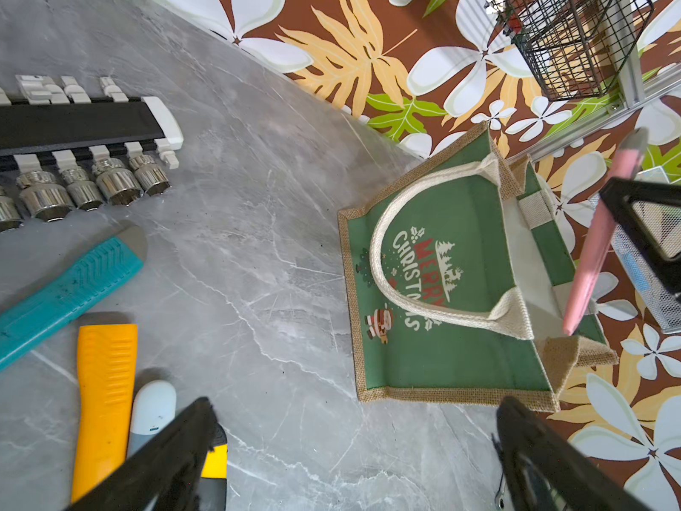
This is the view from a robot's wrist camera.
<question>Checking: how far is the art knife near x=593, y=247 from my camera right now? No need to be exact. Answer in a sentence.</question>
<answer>It's roughly 21 centimeters from the lens.</answer>
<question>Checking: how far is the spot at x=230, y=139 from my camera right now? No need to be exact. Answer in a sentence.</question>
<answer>It's roughly 36 centimeters from the lens.</answer>
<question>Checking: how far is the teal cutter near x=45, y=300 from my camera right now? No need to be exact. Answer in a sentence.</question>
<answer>It's roughly 21 centimeters from the lens.</answer>
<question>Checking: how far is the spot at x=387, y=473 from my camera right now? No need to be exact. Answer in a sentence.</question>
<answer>It's roughly 36 centimeters from the lens.</answer>
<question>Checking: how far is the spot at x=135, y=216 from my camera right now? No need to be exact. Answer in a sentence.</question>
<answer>It's roughly 27 centimeters from the lens.</answer>
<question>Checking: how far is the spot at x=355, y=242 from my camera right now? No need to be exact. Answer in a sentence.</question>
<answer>It's roughly 42 centimeters from the lens.</answer>
